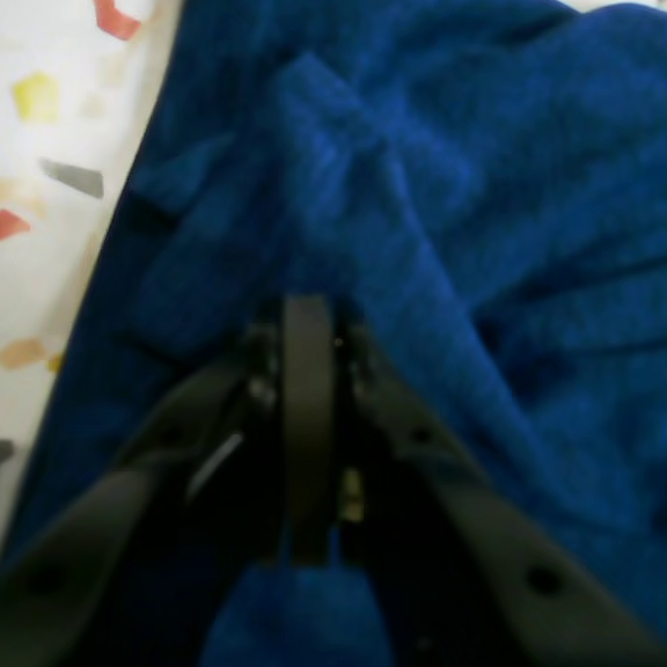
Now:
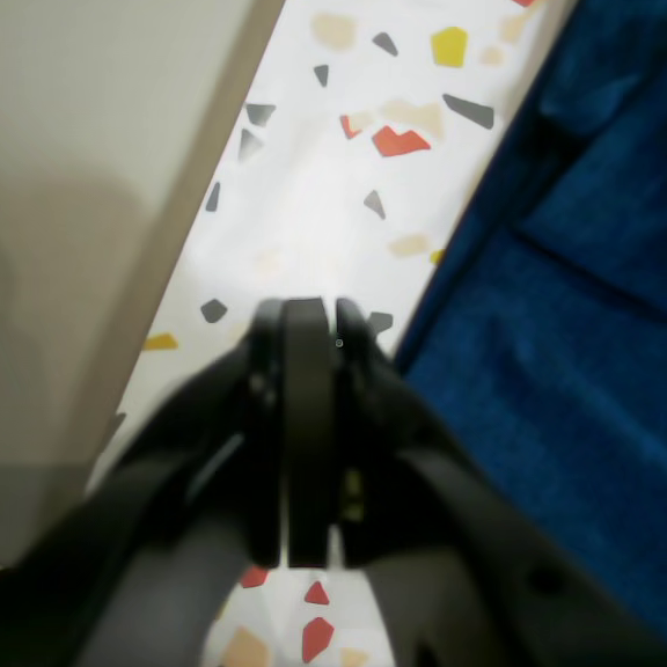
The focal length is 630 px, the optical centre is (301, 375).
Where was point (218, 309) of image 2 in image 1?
out of view
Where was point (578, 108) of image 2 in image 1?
[163, 181]
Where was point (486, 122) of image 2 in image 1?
[95, 190]
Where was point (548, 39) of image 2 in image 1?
[156, 81]
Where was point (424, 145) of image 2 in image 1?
[22, 226]
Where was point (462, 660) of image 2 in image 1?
on the gripper
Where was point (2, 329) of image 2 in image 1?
out of view
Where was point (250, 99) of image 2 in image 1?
out of view
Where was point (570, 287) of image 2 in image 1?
hidden
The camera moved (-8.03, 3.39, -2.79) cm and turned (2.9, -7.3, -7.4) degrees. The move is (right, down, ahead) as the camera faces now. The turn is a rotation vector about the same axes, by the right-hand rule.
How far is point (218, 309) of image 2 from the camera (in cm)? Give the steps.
Match in image 1: out of view, so can't triangulate
Depth by eye ≈ 18.4 cm
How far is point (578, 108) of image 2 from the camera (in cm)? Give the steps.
Match in image 1: (163, 181)
Lens distortion: small
With the camera's turn undone = (163, 181) rotated by (-2.9, 7.3, 7.4) degrees = (270, 208)
Disparity in x = 270 − 578 = -308 px
Pixels from centre = 270 − 301 = -31 px
Depth = (focal length × move right − pixels from centre × move ahead) / disparity = (630 × (-8.03) − (-31) × (-2.79)) / (-308) = (-5058.9 − 86.49) / (-308) = -5145.39 / (-308) = 16.7 cm
